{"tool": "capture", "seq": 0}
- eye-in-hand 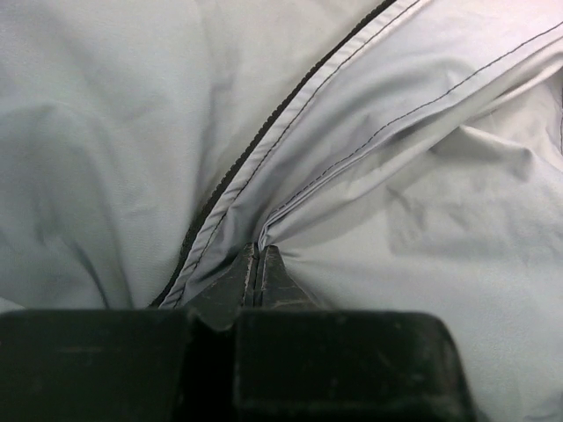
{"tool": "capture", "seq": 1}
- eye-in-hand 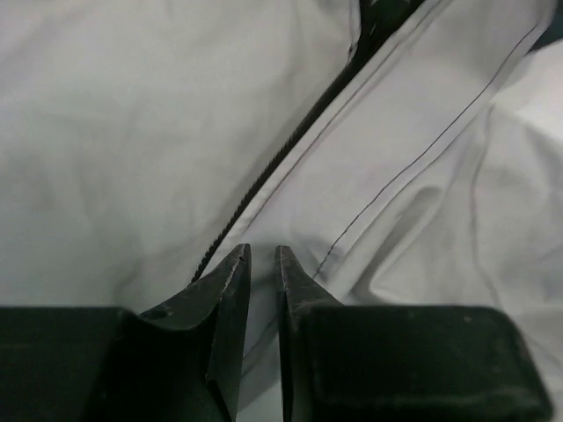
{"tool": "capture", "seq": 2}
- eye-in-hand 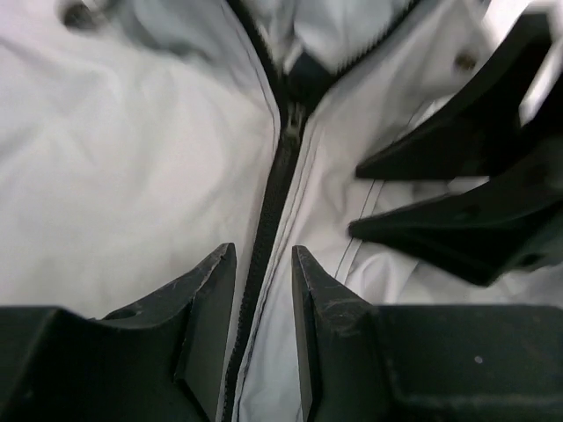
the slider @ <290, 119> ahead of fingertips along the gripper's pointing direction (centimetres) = 10.1
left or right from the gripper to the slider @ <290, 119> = right
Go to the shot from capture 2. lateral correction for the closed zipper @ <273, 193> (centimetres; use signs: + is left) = -0.4
